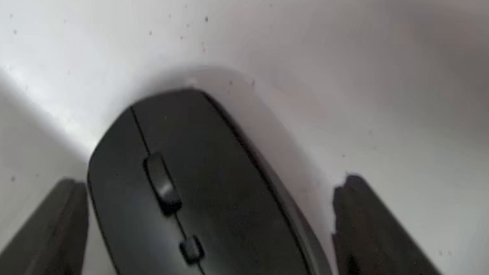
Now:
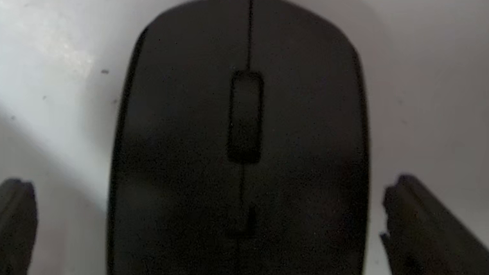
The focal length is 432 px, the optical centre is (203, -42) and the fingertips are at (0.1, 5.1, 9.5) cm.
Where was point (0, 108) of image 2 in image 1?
[73, 156]
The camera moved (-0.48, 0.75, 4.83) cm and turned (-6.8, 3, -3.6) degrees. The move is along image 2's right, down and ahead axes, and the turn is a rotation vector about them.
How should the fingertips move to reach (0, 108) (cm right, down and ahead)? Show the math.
In image 1: (73, 156)
Lens distortion: small
With the camera's turn undone = (73, 156) rotated by (6.8, -3, 3.6) degrees = (44, 91)
Parallax in x = 44 - 0 = 44 px
Pixels from centre = 44 - 203 = -159 px
Depth = (focal length * move right - pixels from centre * move ahead) / parallax = (432 * (-0.48) - (-159) * 4.83) / 44 = (-207.36 - (-767.97)) / 44 = 560.61 / 44 = 12.7 cm
Right of the camera ~ -6.0 cm
Down from the camera ~ 4.1 cm
Offset = (right, down, depth) - fingertips = (-6.0, 4.1, 12.7) - (0.1, 5.1, 9.5) = (-6.1, -1.0, 3.2) cm
Between the fingers? no
